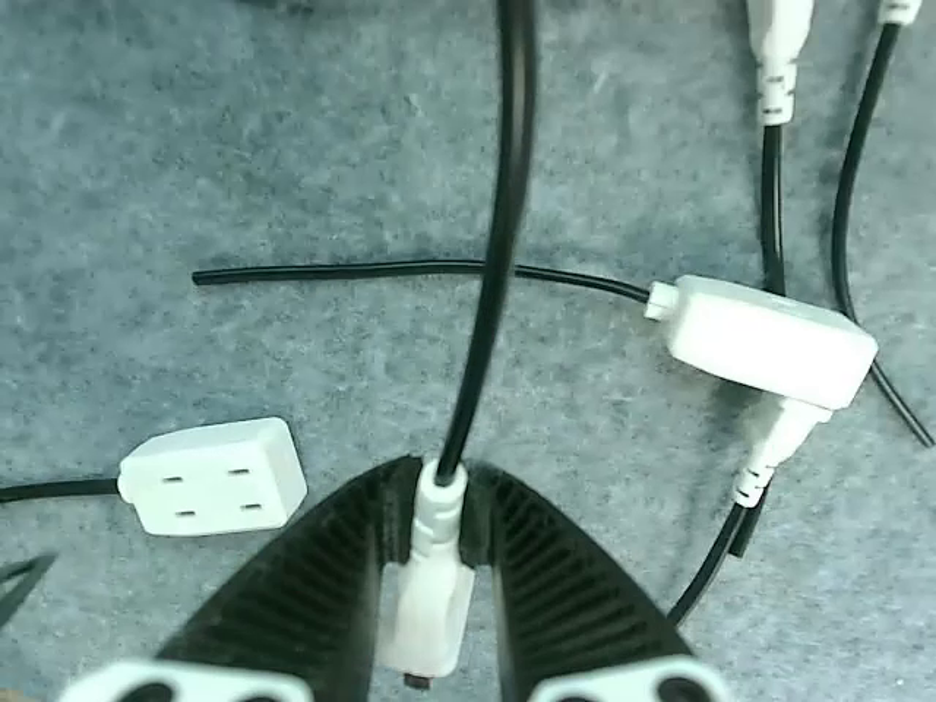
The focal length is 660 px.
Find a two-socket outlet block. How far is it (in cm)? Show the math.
Position in the image: (212, 474)
Opposite edges: (120, 491), (300, 469)
Apparent size = sqrt((300 - 120)**2 + (491 - 469)**2) = 181 px
Real size ~ 5.2 cm
Depth = focal length * real size / apparent size = 660 * 5.2 / 181 = 19.0 cm
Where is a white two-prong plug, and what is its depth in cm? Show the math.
Position in the image: (427, 578)
Opposite edges: (411, 675), (461, 466)
Apparent size = sqrt((461 - 411)**2 + (675 - 466)**2) = 215 px
Real size ~ 3.6 cm
Depth = focal length * real size / apparent size = 660 * 3.6 / 215 = 11.1 cm
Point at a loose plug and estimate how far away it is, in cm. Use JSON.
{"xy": [775, 66], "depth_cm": 15.8}
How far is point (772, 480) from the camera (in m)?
0.208
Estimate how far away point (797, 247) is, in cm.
18.5
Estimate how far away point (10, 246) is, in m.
0.191
